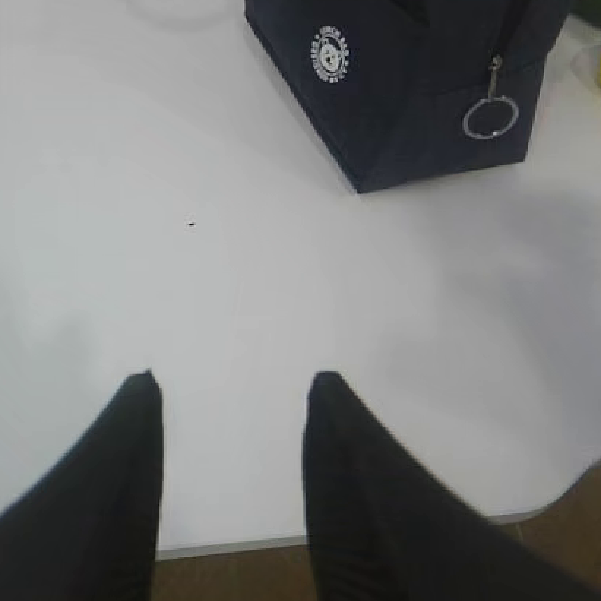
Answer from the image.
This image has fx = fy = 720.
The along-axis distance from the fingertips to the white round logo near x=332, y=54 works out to 36 cm.
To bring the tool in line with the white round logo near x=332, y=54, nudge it right.
